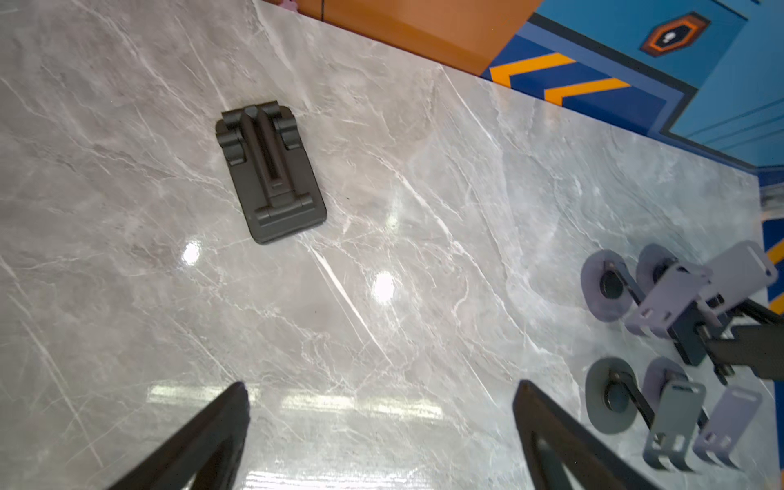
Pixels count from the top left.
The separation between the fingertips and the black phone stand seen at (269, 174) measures 7.8in.
